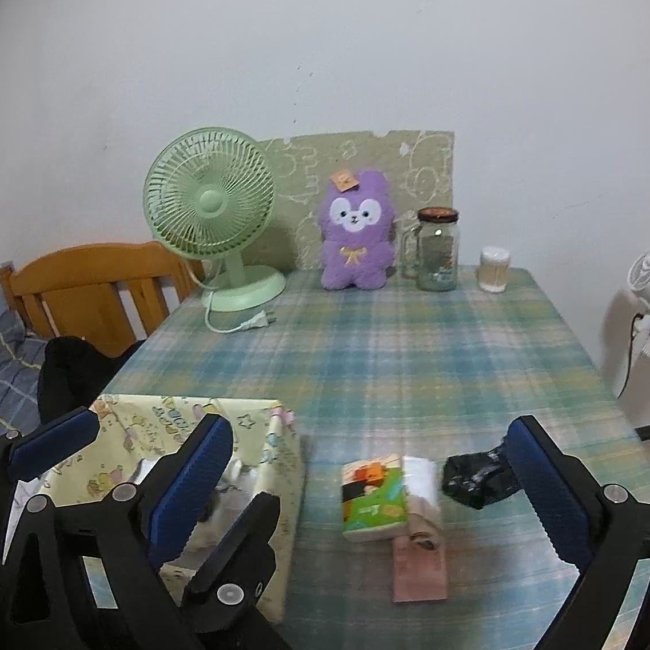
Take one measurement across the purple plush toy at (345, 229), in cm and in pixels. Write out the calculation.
Physical size: about 12.4 cm
Edge pixels: (321, 230), (390, 229)
Size in the image = sqrt((390 - 321)^2 + (230 - 229)^2) = 69 px
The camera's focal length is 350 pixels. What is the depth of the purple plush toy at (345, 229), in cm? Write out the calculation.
Distance = focal length * physical size / size in the image = 350 * 12.4 / 69 = 62.9 cm
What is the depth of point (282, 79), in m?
0.54
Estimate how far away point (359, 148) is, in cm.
61.0
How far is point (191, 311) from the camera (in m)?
0.61
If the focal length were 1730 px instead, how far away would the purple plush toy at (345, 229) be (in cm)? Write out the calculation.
Distance = focal length * physical size / size in the image = 1730 * 12.4 / 69 = 310.9 cm
